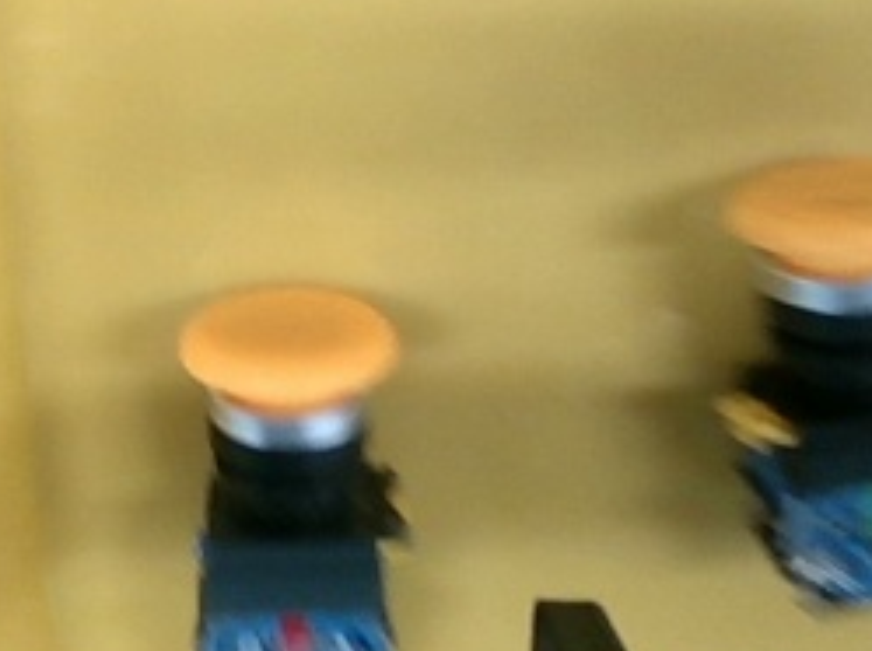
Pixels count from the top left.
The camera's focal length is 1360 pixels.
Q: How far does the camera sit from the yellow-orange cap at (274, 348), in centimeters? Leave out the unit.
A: 24.7
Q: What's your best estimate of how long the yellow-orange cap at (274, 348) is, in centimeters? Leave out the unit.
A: 3.9
